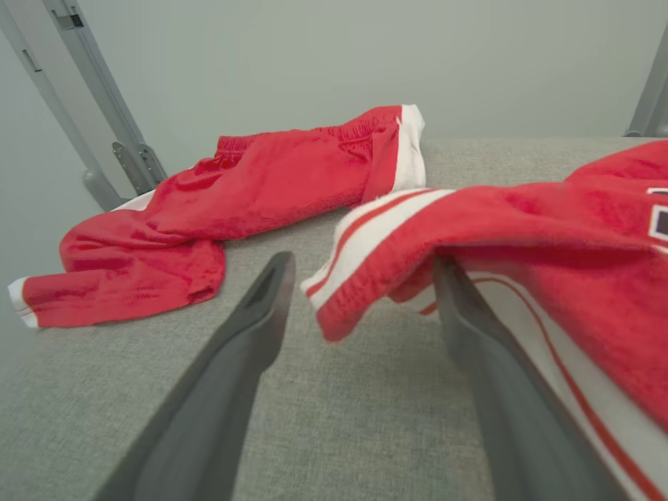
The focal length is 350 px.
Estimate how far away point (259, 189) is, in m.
0.244
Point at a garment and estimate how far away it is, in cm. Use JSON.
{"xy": [142, 254], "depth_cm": 24.2}
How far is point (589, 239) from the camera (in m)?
0.081
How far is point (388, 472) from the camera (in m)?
0.135
